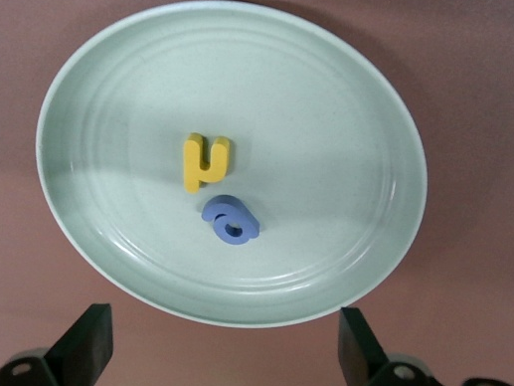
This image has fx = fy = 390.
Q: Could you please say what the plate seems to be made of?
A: It seems to be made of a smooth, hard material such as plastic or glazed ceramic.
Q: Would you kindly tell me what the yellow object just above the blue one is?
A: It is a letter-shaped piece that looks like the Greek letter mu.
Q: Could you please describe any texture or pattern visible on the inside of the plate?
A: The plate has faint curved ridges that follow its rim.
Q: Which direction and how far sideways to align the fingertips with the green plate at (x=327, y=106) (cm)?
A: Best guess: 4.8 centimeters right.
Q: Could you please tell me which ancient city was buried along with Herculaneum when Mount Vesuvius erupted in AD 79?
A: Pompeii was buried in that eruption along with Herculaneum.
